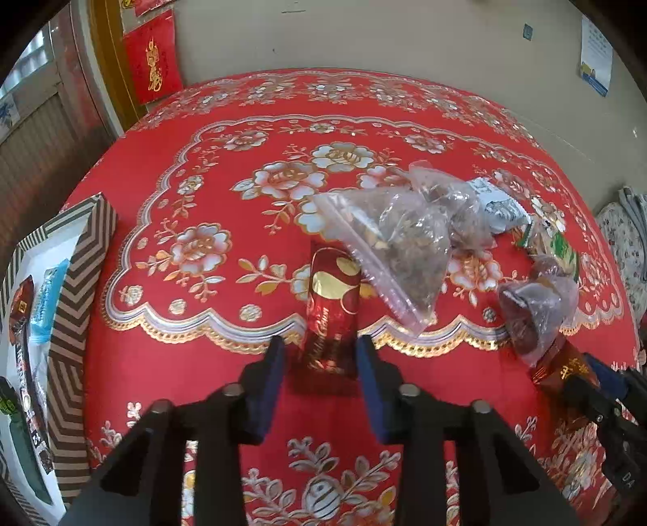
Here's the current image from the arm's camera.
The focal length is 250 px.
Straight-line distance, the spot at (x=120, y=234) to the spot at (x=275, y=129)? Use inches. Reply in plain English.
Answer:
The spot at (x=120, y=234) and the spot at (x=275, y=129) are 7.8 in apart.
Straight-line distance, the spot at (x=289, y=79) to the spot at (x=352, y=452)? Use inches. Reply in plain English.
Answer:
The spot at (x=289, y=79) and the spot at (x=352, y=452) are 21.1 in apart.
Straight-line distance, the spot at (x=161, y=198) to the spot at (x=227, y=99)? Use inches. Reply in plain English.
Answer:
The spot at (x=161, y=198) and the spot at (x=227, y=99) are 10.2 in apart.
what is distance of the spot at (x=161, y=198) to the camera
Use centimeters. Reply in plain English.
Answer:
The z-distance from the camera to the spot at (x=161, y=198) is 19.0 cm.
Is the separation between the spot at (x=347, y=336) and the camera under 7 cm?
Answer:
No.
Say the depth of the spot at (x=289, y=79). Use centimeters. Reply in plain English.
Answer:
The depth of the spot at (x=289, y=79) is 35.8 cm.
